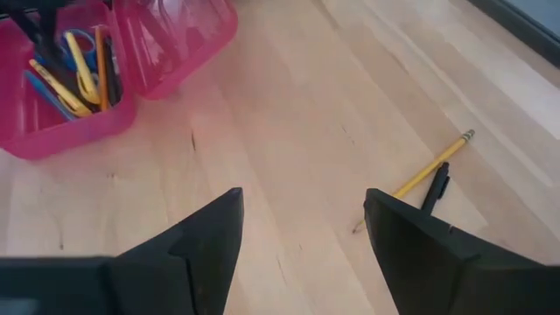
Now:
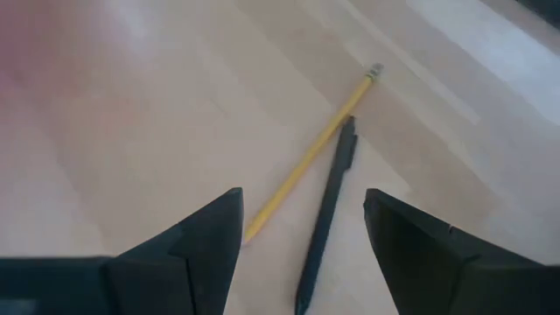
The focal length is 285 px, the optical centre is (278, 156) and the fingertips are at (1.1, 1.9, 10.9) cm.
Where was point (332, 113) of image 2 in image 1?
[431, 158]
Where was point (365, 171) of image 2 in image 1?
[452, 203]
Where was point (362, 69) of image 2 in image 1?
[458, 133]
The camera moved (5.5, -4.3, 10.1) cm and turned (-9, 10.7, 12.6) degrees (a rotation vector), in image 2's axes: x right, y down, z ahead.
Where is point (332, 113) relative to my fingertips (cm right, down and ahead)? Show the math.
In image 1: (431, 158)
Lens distortion: small
With the camera's turn undone = (431, 158) rotated by (9, -10.7, -12.6) degrees = (363, 89)
Parallax in x = 363 - 332 = 31 px
Pixels from centre = 363 - 278 = 85 px
Depth = (focal length * move right - pixels from centre * move ahead) / parallax = (285 * 5.5 - 85 * 10.1) / 31 = (1567.5 - 858.5) / 31 = 709 / 31 = 22.9 cm
Right of the camera = (x - centre x) * depth / focal length = (332 - 278) * 22.9 / 285 = 4.3 cm
Down from the camera = (y - centre y) * depth / focal length = (113 - 156) * 22.9 / 285 = -3.5 cm
From the fingertips = (right, down, depth) - fingertips = (4.3, -3.5, 22.9) - (1.1, 1.9, 10.9) = (3.2, -5.4, 12.0) cm
Is that point where the fingertips would close? no
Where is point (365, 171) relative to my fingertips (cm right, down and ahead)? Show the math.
In image 1: (452, 203)
Lens distortion: small
With the camera's turn undone = (452, 203) rotated by (9, -10.7, -12.6) degrees = (386, 126)
Parallax in y = 126 - 171 = -45 px
Pixels from centre = 126 - 156 = -30 px
Depth = (focal length * move down - pixels from centre * move ahead) / parallax = (285 * (-4.3) - (-30) * 10.1) / (-45) = (-1225.5 - (-303)) / (-45) = -922.5 / (-45) = 20.5 cm
Right of the camera = (x - centre x) * depth / focal length = (365 - 278) * 20.5 / 285 = 6.3 cm
Down from the camera = (y - centre y) * depth / focal length = (171 - 156) * 20.5 / 285 = 1.1 cm
From the fingertips = (right, down, depth) - fingertips = (6.3, 1.1, 20.5) - (1.1, 1.9, 10.9) = (5.2, -0.8, 9.6) cm
Is that point where the fingertips would close? no
